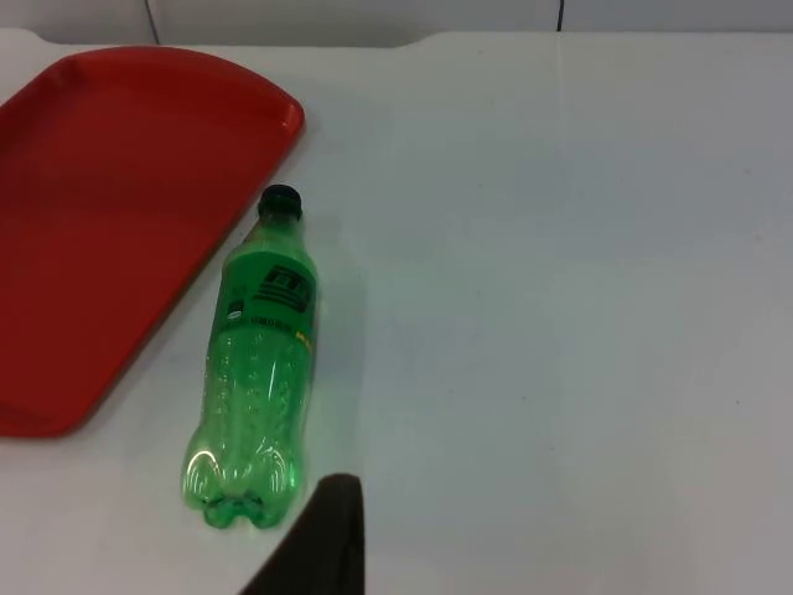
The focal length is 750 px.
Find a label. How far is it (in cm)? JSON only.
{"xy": [268, 290], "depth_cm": 44.8}
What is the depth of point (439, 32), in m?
0.732
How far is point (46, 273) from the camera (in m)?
0.542
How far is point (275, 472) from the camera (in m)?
0.403
